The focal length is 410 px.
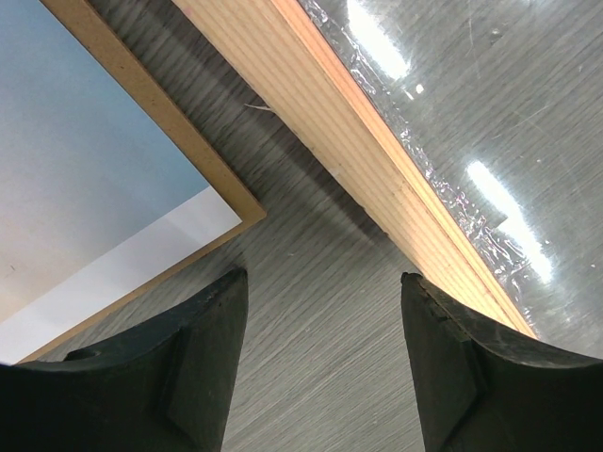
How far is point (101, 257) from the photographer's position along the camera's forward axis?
0.432 ft

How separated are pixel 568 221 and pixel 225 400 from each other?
15.0 centimetres

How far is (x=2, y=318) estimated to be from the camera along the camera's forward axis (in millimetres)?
139

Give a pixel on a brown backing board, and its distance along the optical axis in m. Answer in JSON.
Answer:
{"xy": [166, 122], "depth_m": 0.110}

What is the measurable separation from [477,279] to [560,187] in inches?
2.00

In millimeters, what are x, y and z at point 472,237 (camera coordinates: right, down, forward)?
(69, 5, 158)

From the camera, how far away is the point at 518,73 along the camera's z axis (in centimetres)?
12.2

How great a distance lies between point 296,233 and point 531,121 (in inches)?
3.49

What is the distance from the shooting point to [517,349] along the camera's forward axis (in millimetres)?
72

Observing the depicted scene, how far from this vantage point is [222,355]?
0.380ft

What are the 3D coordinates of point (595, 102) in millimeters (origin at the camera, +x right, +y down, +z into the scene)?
(101, -42, 132)

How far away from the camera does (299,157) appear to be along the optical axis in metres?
0.13

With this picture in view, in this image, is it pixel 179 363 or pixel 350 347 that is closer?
pixel 179 363

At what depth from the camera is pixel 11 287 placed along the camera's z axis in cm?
13.3

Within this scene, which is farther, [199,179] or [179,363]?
[199,179]

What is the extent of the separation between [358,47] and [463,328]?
7.7 centimetres

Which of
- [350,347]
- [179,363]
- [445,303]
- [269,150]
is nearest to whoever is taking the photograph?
[179,363]

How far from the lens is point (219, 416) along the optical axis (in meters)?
0.11
